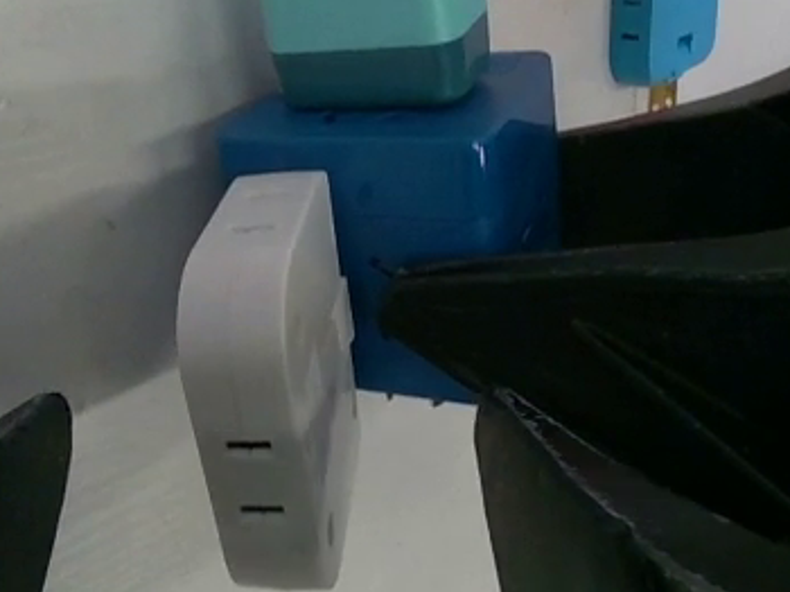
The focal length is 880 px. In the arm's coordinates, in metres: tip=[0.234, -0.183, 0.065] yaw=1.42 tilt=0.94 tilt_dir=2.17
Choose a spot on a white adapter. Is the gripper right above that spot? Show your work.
White adapter: at (267, 328)
Where the gripper would land: (275, 401)
Offset right in the picture ~ -0.008 m
Offset up in the picture ~ 0.017 m
Picture right, in the arm's axes = (cos(yaw), sin(yaw)) = (cos(1.42), sin(1.42)) = (0.150, 0.989)
Picture up, in the arm's axes = (-sin(yaw), cos(yaw)) = (-0.989, 0.150)
Move = offset right * picture right + offset up * picture up = -0.008 * (0.150, 0.989) + 0.017 * (-0.989, 0.150) = (-0.018, -0.005) m
Target = tip + move = (0.234, -0.183) + (-0.018, -0.005) = (0.216, -0.188) m
Distance to move = sqrt((-0.018)**2 + (-0.005)**2) = 0.019 m
Lined up (within 0.02 m)? 0.019 < 0.02, so yes
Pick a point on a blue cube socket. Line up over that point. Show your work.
Blue cube socket: at (666, 1)
Where the gripper would land: (275, 401)
Offset right in the picture ~ 0.240 m
Offset up in the picture ~ 0.071 m
Picture right, in the arm's axes = (cos(yaw), sin(yaw)) = (cos(1.42), sin(1.42)) = (0.150, 0.989)
Picture up, in the arm's axes = (-sin(yaw), cos(yaw)) = (-0.989, 0.150)
Move = offset right * picture right + offset up * picture up = 0.240 * (0.150, 0.989) + 0.071 * (-0.989, 0.150) = (-0.034, 0.248) m
Target = tip + move = (0.234, -0.183) + (-0.034, 0.248) = (0.200, 0.065) m
Distance to move = sqrt((-0.034)**2 + 0.248**2) = 0.250 m
Lined up to begin with (within 0.02 m)? 0.250 >= 0.02, so no
